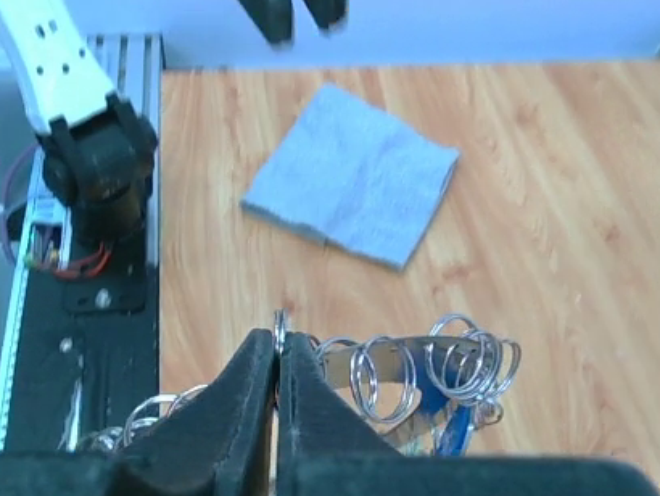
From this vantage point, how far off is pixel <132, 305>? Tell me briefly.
I'd estimate 549 millimetres.
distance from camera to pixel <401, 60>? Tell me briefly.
875 millimetres, roughly.
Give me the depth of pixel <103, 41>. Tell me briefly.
Somewhere near 772 millimetres.
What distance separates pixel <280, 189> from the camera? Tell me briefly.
Its depth is about 631 millimetres.
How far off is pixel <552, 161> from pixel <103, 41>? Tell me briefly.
Just about 561 millimetres.
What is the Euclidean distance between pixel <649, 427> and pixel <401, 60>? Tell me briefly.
Straight line: 561 millimetres.
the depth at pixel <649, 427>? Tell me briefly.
About 534 millimetres.
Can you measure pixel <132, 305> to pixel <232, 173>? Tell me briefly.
The distance is about 188 millimetres.
